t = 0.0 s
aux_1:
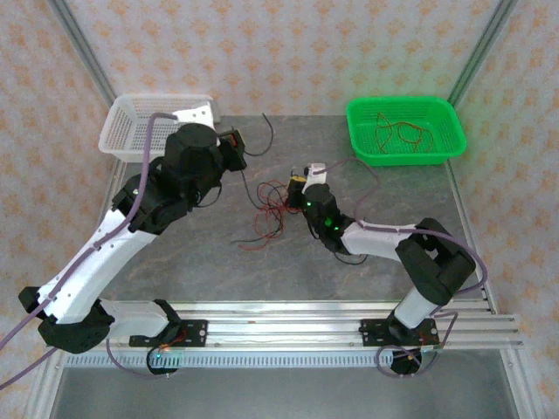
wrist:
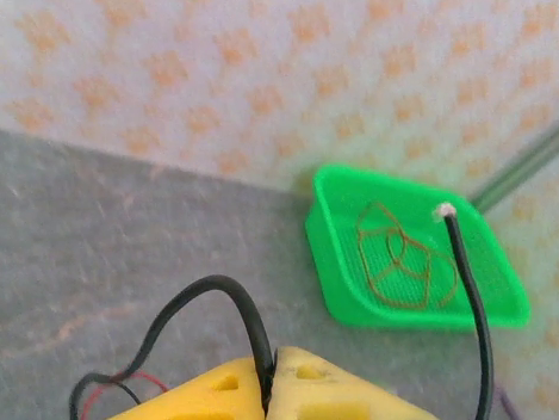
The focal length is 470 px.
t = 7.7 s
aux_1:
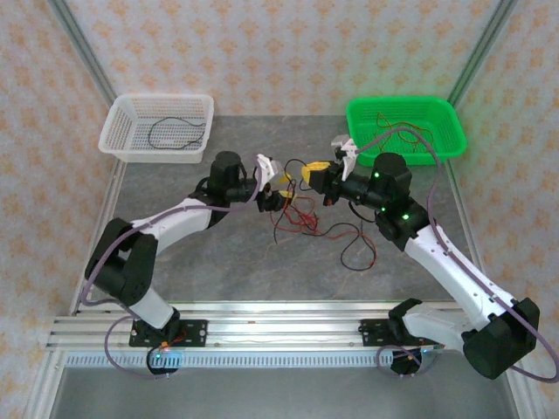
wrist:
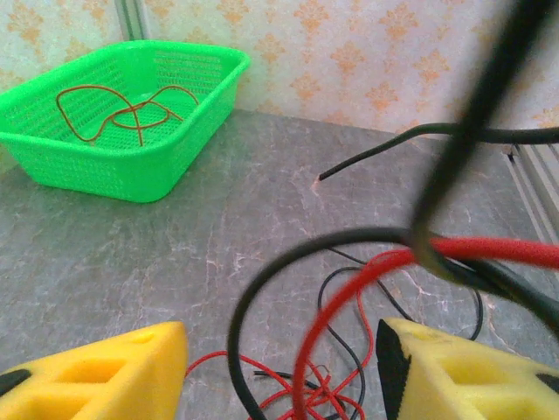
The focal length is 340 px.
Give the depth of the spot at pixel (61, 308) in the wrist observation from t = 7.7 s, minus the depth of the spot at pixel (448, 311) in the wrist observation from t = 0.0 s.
-48.2 cm
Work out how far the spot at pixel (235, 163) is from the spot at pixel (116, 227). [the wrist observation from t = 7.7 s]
19.0 cm
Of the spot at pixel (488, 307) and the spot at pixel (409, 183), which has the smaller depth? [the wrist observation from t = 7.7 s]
The spot at pixel (488, 307)
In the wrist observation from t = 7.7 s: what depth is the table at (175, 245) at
38.3 cm
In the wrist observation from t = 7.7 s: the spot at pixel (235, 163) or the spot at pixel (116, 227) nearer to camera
The spot at pixel (116, 227)
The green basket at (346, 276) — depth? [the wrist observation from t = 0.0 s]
60.5 cm
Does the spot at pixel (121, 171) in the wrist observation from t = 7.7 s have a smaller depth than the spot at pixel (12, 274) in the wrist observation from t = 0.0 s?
Yes
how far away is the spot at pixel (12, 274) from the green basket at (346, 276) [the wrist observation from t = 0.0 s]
39.0 cm
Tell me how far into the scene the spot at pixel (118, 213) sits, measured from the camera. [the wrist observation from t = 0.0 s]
61.6 cm
